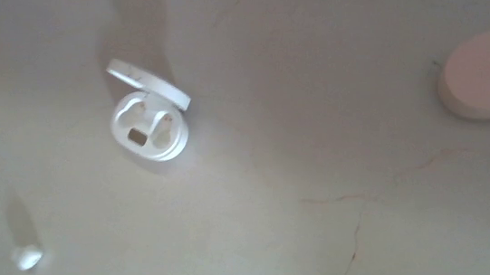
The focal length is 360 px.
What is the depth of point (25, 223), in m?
0.299
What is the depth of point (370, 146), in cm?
20.6
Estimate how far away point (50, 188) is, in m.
0.293
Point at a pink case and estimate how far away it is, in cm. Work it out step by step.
Pixel: (474, 77)
Edges: (469, 40), (469, 118)
Apparent size = 118 - 40 = 78 px
Physical size ≈ 3.9 cm
Distance from the camera = focal length · physical size / apparent size = 360 · 3.9 / 78 = 18.0 cm
